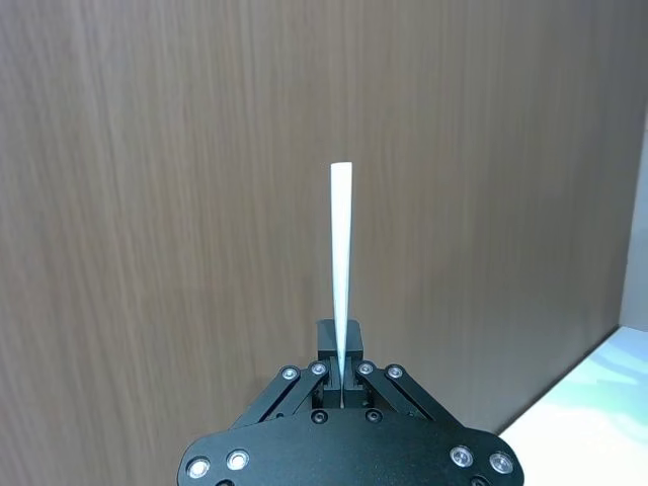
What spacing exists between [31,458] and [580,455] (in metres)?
0.533

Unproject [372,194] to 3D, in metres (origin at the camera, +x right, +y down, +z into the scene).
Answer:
(0.036, -0.037, 0.296)

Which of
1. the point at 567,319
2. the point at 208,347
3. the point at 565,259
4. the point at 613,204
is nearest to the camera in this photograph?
the point at 208,347

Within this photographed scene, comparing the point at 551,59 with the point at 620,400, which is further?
the point at 620,400

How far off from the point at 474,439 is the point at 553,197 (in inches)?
18.88

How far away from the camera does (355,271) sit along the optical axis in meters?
0.298

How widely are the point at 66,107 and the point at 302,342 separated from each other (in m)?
0.192

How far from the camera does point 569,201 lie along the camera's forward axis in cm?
53.5

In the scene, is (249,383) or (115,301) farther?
(249,383)

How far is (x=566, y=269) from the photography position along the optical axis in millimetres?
565

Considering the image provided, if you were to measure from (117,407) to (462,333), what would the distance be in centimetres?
32.3

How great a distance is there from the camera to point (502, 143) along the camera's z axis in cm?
40.2

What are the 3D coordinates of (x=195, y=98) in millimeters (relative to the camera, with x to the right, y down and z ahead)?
(-66, -76, 206)

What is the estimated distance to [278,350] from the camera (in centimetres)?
26.6

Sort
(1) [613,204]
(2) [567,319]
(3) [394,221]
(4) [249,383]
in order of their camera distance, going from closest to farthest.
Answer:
1. (4) [249,383]
2. (3) [394,221]
3. (2) [567,319]
4. (1) [613,204]

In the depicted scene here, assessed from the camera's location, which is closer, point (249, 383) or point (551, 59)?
point (249, 383)

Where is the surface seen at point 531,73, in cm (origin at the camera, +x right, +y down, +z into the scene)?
(22.0, -18.1, 41.7)

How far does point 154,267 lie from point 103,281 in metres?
0.024

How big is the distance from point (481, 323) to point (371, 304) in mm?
183

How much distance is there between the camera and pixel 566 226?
1.774 feet

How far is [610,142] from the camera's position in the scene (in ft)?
1.965

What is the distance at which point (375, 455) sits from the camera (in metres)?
0.099

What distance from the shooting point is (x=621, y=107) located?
607 millimetres
